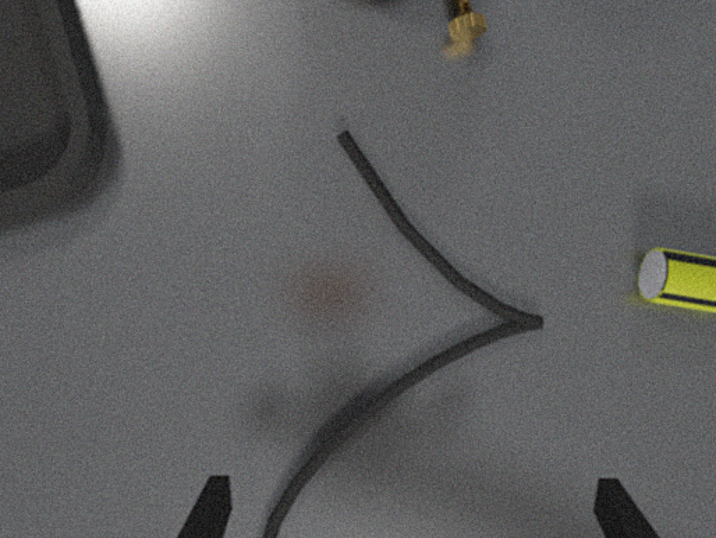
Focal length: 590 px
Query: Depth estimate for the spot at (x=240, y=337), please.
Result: 229 mm
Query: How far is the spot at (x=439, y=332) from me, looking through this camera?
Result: 233 mm
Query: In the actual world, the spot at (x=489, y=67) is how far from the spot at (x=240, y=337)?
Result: 146 mm
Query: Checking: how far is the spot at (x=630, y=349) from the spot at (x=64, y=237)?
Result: 224 mm
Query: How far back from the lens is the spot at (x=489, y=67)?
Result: 238 mm
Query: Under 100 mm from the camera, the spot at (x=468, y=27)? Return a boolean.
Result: false
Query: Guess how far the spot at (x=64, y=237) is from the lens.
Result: 228 mm
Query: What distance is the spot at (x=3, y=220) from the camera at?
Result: 223 mm
